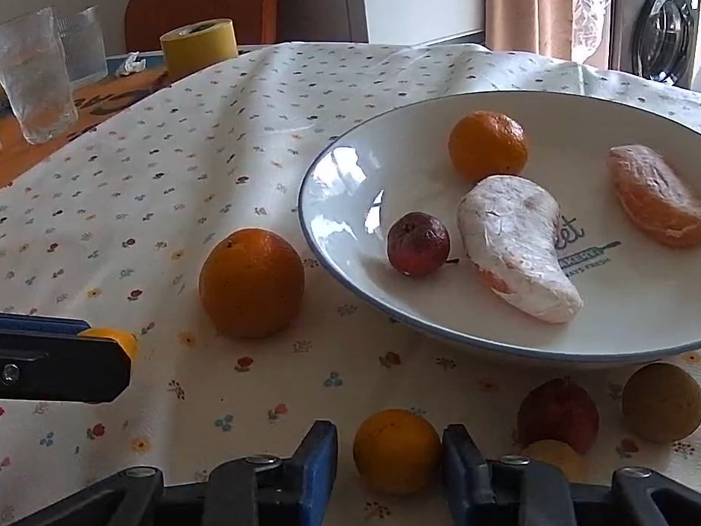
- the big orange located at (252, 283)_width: 4 centimetres
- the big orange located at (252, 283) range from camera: 20 centimetres
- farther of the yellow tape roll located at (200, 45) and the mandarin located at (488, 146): The yellow tape roll
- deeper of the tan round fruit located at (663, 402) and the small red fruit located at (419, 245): The small red fruit
